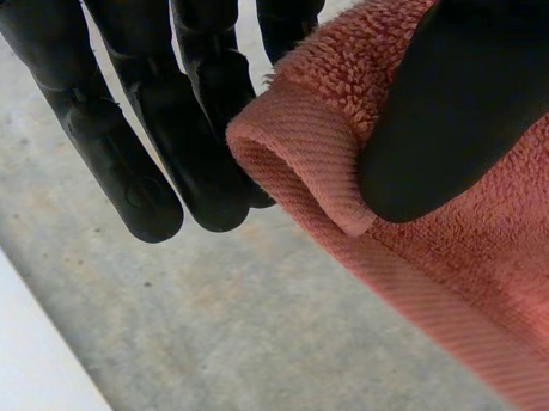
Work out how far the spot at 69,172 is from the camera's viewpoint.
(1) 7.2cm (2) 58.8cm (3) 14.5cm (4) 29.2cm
2
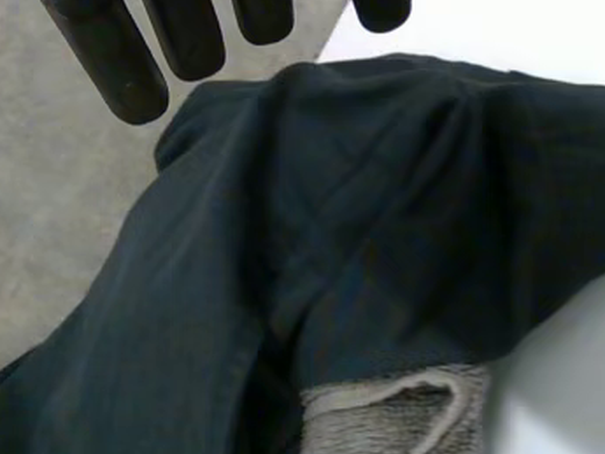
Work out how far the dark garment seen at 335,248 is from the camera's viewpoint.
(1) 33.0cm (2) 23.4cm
2
